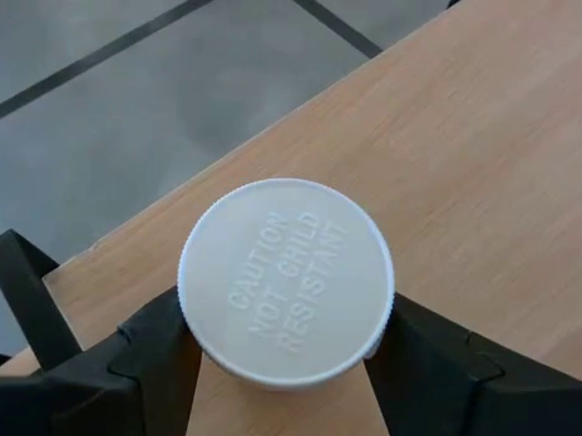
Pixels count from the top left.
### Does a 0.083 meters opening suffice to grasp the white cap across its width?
yep

